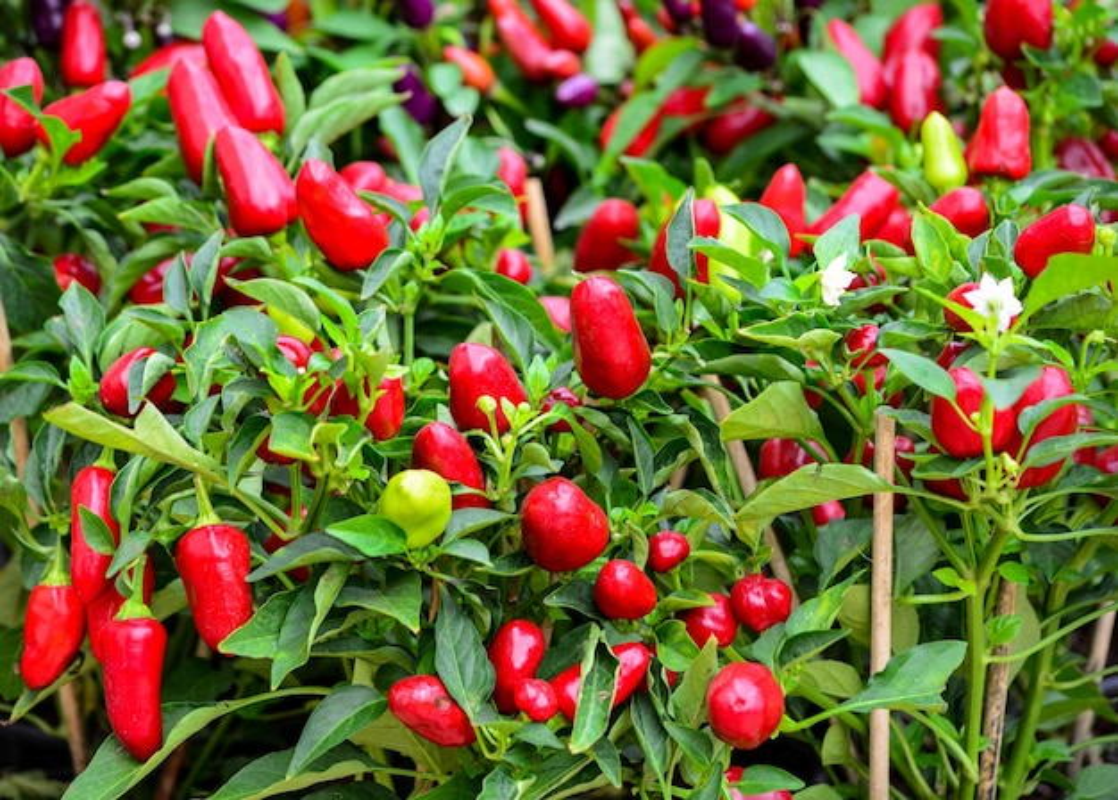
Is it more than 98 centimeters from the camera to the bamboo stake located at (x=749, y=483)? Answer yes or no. No.
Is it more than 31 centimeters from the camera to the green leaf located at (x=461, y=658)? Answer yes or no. Yes.
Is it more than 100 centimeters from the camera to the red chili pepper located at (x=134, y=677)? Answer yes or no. No.
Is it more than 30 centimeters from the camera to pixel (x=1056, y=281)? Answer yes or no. Yes.
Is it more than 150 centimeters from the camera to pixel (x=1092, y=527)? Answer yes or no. No.
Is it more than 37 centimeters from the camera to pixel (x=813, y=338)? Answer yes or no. Yes.
